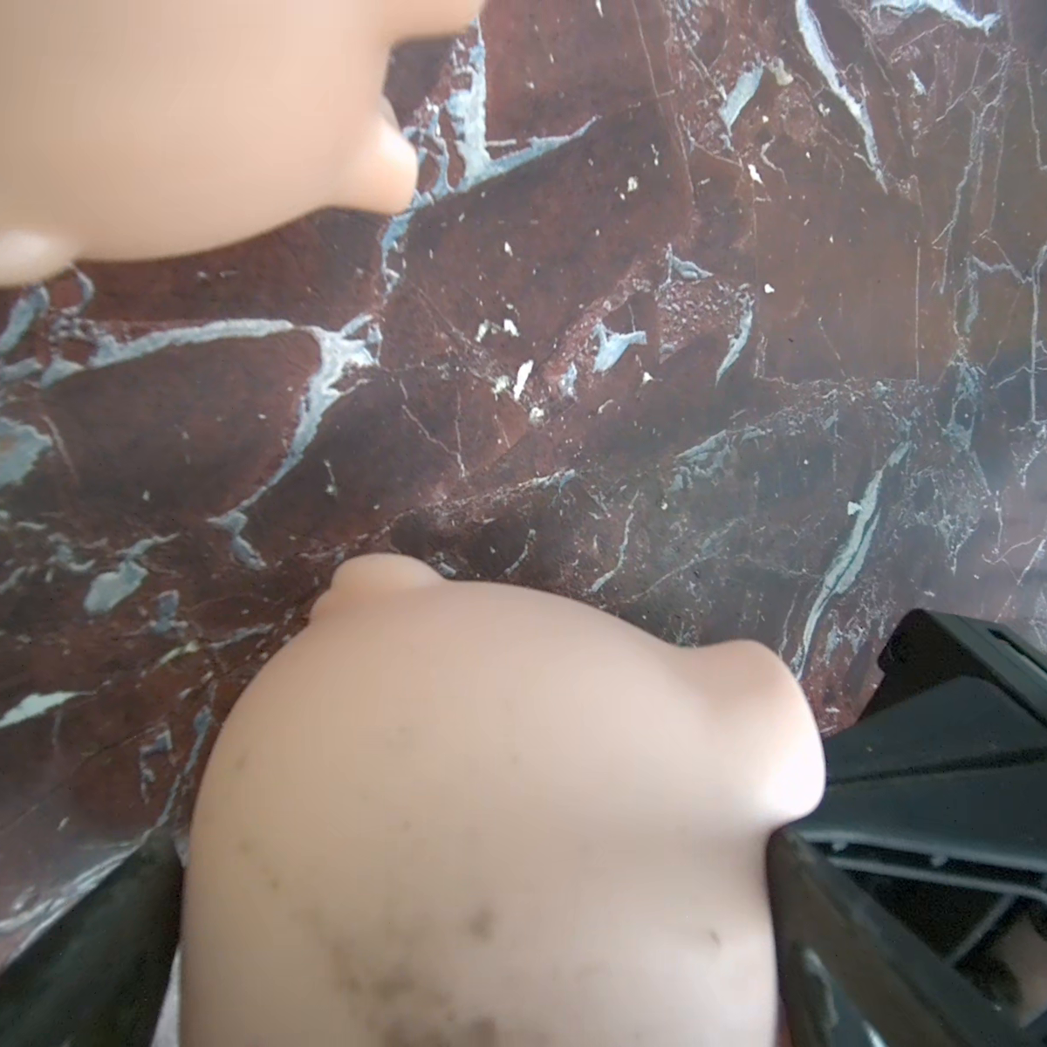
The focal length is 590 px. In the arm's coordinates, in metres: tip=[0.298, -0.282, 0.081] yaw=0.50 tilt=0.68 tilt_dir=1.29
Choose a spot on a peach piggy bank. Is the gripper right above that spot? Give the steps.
Peach piggy bank: pixel (500, 790)
Where the gripper would land: (466, 853)
Gap right in the picture ≈ -0.006 m, ignoring height (the point only appears right of the landing spot because of the viewpoint)
Gap up in the picture ≈ 0.018 m
Picture right, in the arm's axes = (cos(yaw), sin(yaw)) = (cos(0.50), sin(0.50)) = (0.878, 0.479)
Picture up, in the arm's axes = (-sin(yaw), cos(yaw)) = (-0.479, 0.878)
Move = gap right * picture right + gap up * picture up = -0.006 * (0.878, 0.479) + 0.018 * (-0.479, 0.878) = (-0.014, 0.013) m
New position = tip + move = (0.298, -0.282) + (-0.014, 0.013) = (0.284, -0.269) m
Length of the move = sqrt((-0.014)^2 + 0.013^2) = 0.019 m
Lined up (within 0.02 m)? 0.019 < 0.02, so yes
